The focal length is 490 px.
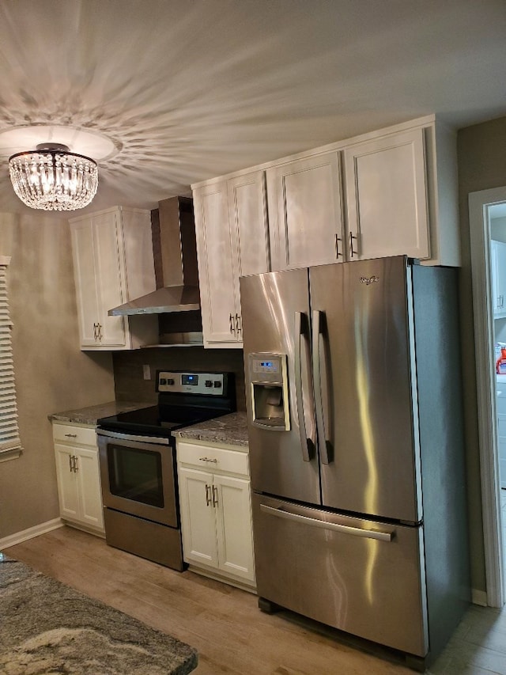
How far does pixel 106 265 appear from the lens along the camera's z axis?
380cm

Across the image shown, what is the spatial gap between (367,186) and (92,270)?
2.36 m

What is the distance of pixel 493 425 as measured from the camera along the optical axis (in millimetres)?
2510

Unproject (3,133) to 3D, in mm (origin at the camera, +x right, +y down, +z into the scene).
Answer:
(-1083, -886, 2135)

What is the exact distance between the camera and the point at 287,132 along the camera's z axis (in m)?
2.34

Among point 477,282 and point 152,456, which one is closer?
point 477,282

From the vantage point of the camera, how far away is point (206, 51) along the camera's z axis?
5.17ft

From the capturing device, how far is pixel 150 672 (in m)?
0.92

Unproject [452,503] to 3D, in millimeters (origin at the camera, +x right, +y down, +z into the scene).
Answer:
(969, 806, 2387)

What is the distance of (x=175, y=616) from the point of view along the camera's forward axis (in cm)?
265

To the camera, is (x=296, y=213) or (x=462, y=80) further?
(x=296, y=213)

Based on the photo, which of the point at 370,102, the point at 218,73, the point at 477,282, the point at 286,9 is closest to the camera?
the point at 286,9

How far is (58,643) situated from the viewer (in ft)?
3.34

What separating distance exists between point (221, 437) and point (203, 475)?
0.29m

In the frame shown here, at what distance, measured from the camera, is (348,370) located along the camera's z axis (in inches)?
86.2

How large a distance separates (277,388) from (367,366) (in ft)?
1.77

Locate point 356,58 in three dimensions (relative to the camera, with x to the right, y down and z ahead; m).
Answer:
(0.35, -0.95, 1.68)

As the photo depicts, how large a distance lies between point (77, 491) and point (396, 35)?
11.7 feet

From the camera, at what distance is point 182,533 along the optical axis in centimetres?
306

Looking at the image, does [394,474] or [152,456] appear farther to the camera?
[152,456]

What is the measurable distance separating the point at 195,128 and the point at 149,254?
68.8 inches

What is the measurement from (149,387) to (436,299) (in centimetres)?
263

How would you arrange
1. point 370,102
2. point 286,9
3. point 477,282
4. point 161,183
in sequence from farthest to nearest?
point 161,183, point 477,282, point 370,102, point 286,9
